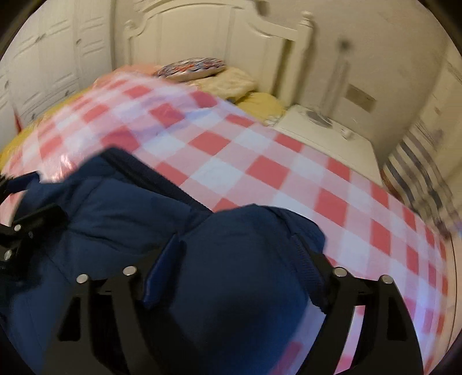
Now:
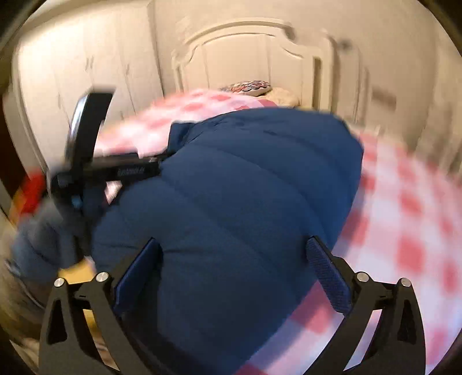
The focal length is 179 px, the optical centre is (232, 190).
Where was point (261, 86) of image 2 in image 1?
[213, 65]
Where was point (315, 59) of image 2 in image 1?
[286, 42]
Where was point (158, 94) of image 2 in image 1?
[106, 69]
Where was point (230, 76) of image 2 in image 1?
[183, 50]
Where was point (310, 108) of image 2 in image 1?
[267, 97]
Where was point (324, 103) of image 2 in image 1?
[286, 92]
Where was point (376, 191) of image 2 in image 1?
hidden
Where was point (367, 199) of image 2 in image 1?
hidden
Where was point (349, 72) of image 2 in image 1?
[324, 62]
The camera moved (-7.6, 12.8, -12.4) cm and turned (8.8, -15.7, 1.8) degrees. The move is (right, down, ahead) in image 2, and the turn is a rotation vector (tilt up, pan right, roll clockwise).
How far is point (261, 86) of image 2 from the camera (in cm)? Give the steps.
Match in image 1: (213, 65)
Lens distortion: too large to triangulate
Depth ≈ 95.1 cm
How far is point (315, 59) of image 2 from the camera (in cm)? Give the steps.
Match in image 1: (286, 42)
Lens distortion: too large to triangulate
Depth ≈ 78.8 cm
